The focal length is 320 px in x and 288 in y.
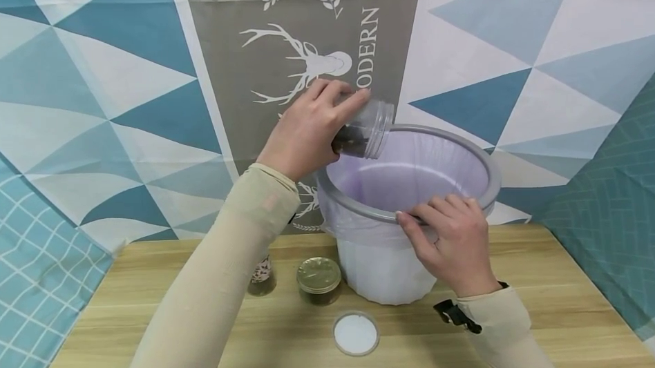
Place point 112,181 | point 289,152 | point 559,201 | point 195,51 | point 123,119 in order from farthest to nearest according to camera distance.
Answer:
point 559,201
point 112,181
point 123,119
point 195,51
point 289,152

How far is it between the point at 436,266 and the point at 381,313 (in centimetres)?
27.9

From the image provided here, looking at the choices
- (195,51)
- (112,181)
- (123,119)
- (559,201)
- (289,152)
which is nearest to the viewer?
(289,152)

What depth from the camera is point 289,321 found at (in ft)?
1.864

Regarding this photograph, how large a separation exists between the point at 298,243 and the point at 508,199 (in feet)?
1.688

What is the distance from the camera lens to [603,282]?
61.1cm

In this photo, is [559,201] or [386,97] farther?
[559,201]

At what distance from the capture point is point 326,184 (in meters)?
0.453

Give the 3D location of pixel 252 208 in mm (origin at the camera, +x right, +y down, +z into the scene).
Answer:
(-74, 27, 312)

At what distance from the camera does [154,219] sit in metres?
0.695

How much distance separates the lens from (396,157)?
2.021 feet

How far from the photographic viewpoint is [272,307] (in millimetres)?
586

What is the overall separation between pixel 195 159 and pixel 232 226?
0.316m

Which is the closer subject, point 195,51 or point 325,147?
point 325,147

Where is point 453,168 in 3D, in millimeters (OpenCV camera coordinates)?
(214, -29, 551)

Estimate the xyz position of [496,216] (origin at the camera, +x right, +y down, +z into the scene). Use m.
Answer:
(0.396, 0.086, 0.761)

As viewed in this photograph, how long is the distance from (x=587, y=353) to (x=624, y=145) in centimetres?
39.4

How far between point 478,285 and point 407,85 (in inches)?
14.16

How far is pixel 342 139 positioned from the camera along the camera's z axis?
394 millimetres

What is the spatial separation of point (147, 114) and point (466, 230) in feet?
1.647

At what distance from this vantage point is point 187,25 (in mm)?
422

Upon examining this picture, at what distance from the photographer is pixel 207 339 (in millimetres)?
273
